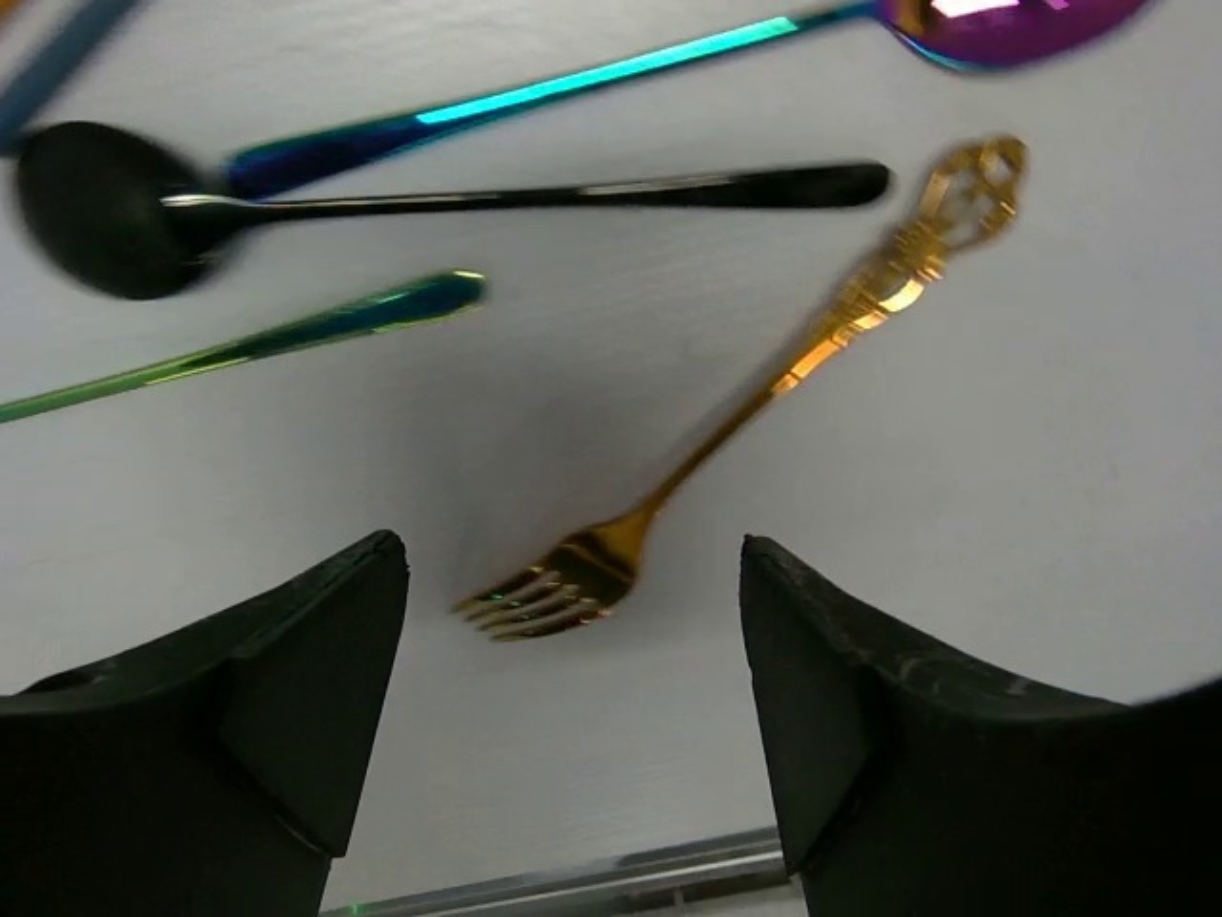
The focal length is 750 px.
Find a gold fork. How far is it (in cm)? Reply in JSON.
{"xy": [745, 411], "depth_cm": 21.1}
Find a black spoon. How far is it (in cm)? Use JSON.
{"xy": [516, 191], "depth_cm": 18.0}
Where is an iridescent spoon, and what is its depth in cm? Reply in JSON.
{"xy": [573, 86], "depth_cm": 17.0}
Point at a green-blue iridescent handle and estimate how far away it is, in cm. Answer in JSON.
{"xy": [249, 344], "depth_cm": 19.2}
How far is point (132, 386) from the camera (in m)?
0.194
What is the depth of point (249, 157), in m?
0.171
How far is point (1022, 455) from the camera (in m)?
0.225
